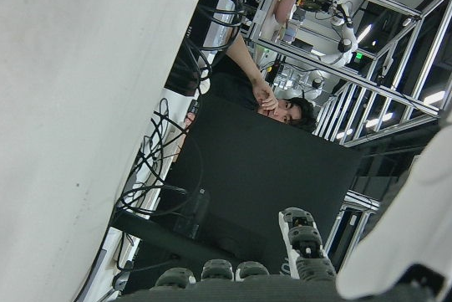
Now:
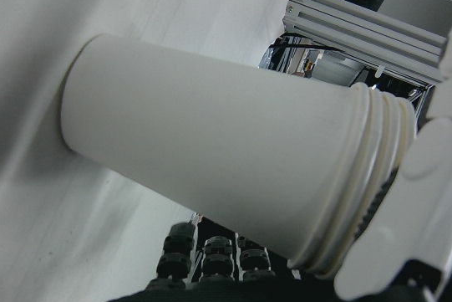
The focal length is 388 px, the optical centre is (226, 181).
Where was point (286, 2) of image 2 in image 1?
out of view
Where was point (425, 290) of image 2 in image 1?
on the gripper
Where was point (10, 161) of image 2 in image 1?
out of view
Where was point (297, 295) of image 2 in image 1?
on the gripper
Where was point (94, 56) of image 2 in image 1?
out of view
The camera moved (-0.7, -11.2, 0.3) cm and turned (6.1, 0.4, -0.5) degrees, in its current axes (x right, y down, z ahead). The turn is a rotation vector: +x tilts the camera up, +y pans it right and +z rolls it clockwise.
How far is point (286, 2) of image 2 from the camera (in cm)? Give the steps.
Match in image 1: out of view, so can't triangulate
Depth by eye ≈ 57.2 cm
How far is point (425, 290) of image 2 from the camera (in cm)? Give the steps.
Match in image 1: it moves with the camera, so can't triangulate
Depth by eye ≈ 6.8 cm
